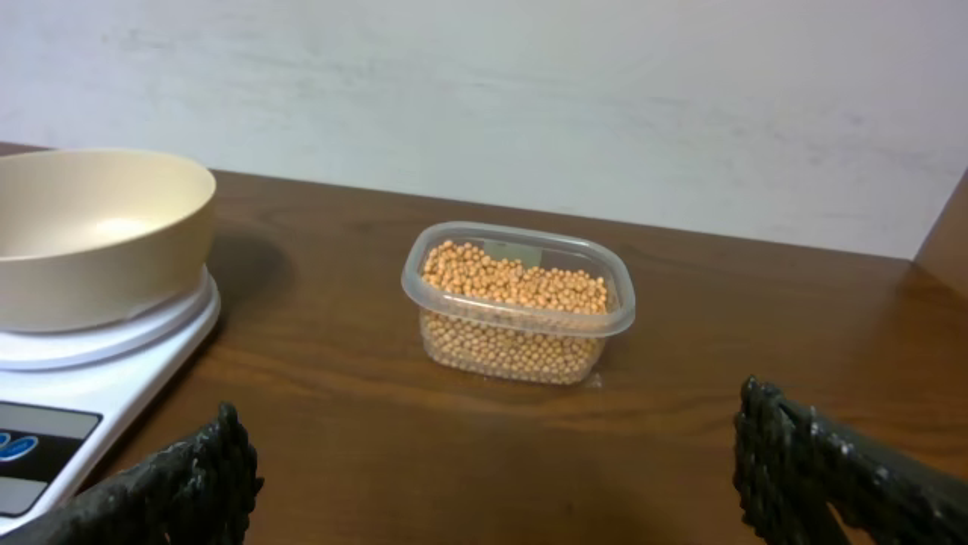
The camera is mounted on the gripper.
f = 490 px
Tell me the along-axis distance from the gripper's tips to the bowl seen at (106, 209). Give it in cm.
28.2
How far from the camera would you say the white scale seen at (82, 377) is in cm?
28.2
Horizontally speaking, is the bowl seen at (106, 209) right of the tool tip? (yes/no)
No.
Q: lateral offset of the white scale from the end effector's fingertips. Give it in cm. Count left as positive.
23.1
